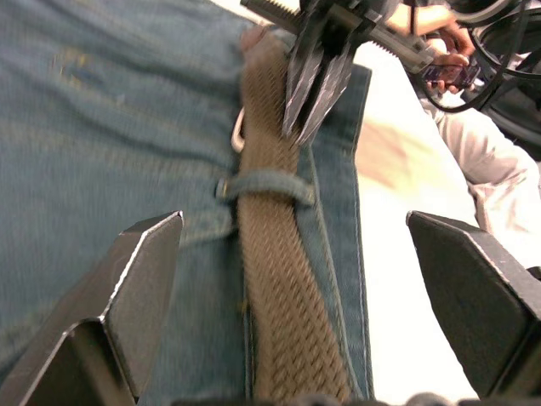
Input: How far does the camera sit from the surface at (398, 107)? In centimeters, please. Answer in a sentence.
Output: The camera is 34.2 cm from the surface at (398, 107).
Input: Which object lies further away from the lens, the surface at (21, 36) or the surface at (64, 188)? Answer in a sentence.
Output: That would be the surface at (21, 36).
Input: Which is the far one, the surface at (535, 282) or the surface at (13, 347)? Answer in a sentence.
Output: The surface at (13, 347) is further.
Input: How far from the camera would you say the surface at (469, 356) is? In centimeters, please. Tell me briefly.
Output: Approximately 7.3 cm.
